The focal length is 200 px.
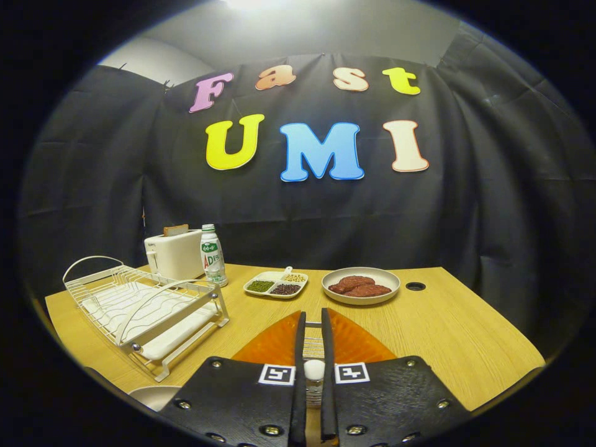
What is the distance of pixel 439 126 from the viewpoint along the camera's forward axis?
0.65 m

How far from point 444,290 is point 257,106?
1.13m

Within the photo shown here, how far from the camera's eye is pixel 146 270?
610 millimetres

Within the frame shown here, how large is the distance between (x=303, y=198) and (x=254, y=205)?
213 millimetres

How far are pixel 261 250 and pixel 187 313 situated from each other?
1.979 ft

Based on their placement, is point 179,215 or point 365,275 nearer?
point 365,275

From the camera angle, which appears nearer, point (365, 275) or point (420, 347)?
point (420, 347)

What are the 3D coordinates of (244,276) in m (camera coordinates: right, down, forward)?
(-0.177, 0.194, 0.624)

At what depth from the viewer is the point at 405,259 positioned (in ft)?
2.41

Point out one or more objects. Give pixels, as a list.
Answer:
- white wire dish rack (147, 303)

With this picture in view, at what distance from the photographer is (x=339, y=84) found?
77.4 centimetres

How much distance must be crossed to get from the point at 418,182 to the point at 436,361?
0.74 metres

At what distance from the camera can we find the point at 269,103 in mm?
827

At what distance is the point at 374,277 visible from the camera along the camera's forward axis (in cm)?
53.0

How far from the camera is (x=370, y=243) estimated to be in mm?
783

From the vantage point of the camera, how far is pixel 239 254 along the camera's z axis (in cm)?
86.7

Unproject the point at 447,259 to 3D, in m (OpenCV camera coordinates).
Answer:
(0.623, 0.171, 0.676)
